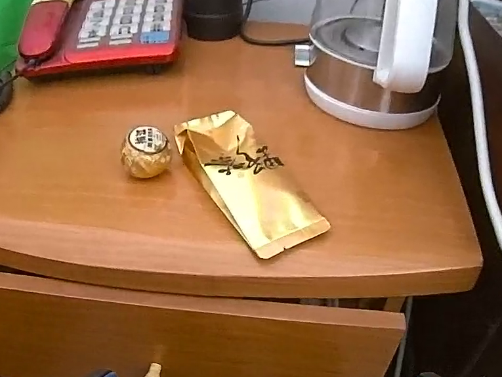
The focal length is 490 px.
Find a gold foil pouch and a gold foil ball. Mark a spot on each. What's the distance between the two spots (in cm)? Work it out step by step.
Gold foil pouch: at (250, 184), depth ≈ 33.0 cm
Gold foil ball: at (144, 151), depth ≈ 33.4 cm
Difference in the image plane ≈ 7.9 cm
Depth difference = 33.4 − 33.0 = 0.4 cm
Distance = √(difference in the image plane² + depth difference²) = √(7.9² + 0.4²) = 7.9 cm
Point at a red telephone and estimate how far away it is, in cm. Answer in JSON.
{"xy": [119, 20], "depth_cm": 47.2}
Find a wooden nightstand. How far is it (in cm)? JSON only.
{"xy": [126, 275], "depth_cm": 31.5}
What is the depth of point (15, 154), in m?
0.378
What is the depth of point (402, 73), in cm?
31.8
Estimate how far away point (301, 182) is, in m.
0.364
